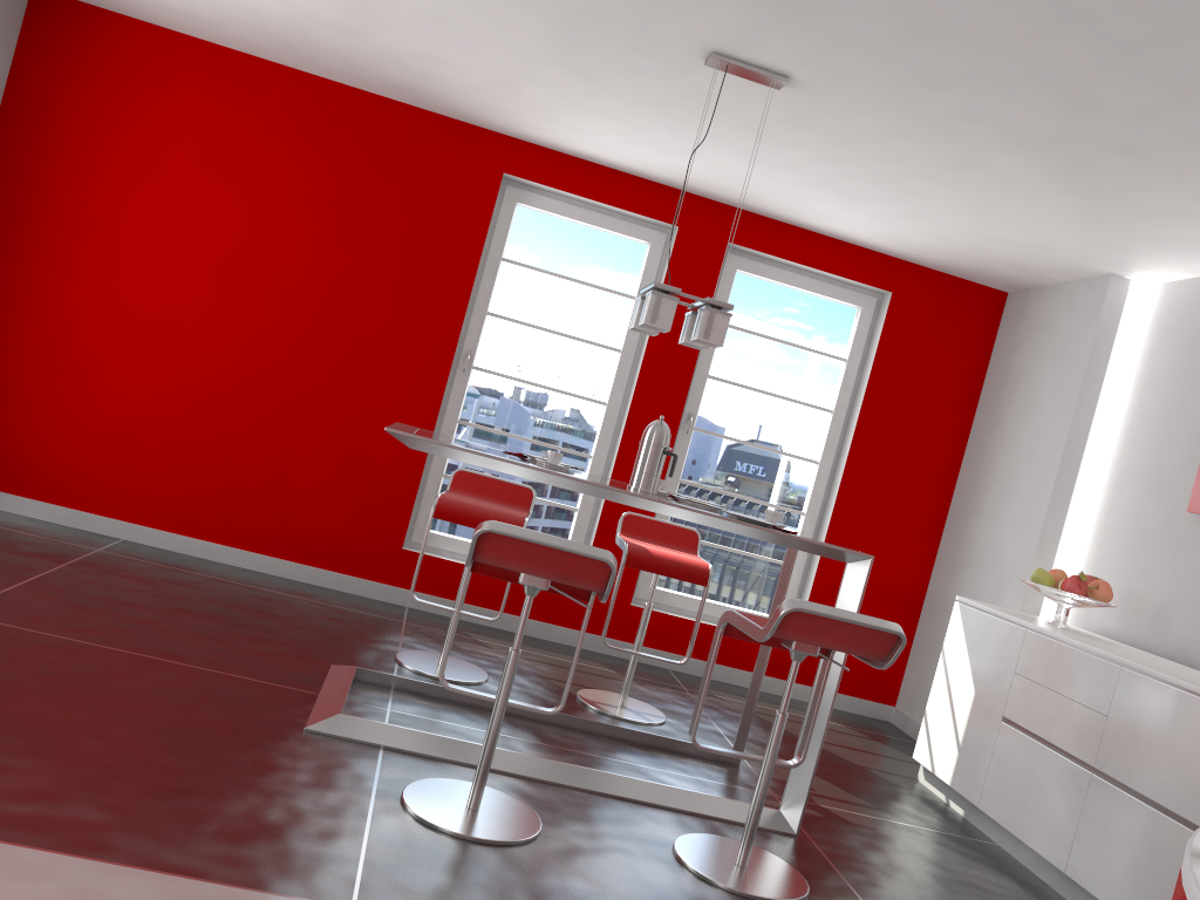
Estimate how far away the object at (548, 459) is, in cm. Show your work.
Endpoints: (523, 458), (572, 465)
Physical span ≈ 19.2 cm
Apparent span = sqrt((572 - 523)^2 + (465 - 458)^2) = 49 px
Focal length ≈ 1040 px
Distance from the camera = focal length * physical span / apparent span = 1040 * 19.2 / 49 = 407.5 cm
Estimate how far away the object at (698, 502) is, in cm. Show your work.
Endpoints: (671, 497), (725, 510)
Physical span ≈ 20.3 cm
Apparent span = sqrt((725 - 671)^2 + (510 - 497)^2) = 56 px
Distance from the camera = focal length * physical span / apparent span = 1040 * 20.3 / 56 = 377.0 cm
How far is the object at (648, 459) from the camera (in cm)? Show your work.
Endpoints: (663, 415), (642, 493)
Physical span ≈ 29.8 cm
Apparent span = sqrt((663 - 642)^2 + (493 - 415)^2) = 81 px
Distance from the camera = focal length * physical span / apparent span = 1040 * 29.8 / 81 = 382.6 cm
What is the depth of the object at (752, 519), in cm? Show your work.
Endpoints: (726, 516), (781, 519)
Physical span ≈ 19.1 cm
Apparent span = sqrt((781 - 726)^2 + (519 - 516)^2) = 55 px
Distance from the camera = focal length * physical span / apparent span = 1040 * 19.1 / 55 = 361.2 cm
